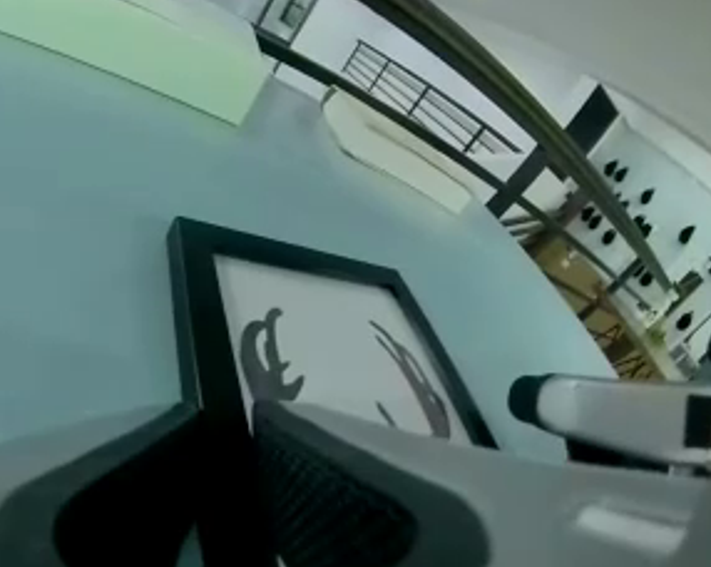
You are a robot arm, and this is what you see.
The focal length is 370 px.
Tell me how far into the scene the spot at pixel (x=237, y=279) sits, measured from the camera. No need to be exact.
15 centimeters

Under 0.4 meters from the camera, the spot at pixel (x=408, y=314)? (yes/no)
yes

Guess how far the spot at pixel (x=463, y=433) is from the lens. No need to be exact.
19 centimeters

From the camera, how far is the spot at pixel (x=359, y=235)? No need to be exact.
29 centimeters

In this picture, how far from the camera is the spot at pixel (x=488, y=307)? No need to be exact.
37 centimeters

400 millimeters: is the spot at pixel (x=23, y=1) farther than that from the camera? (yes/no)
no

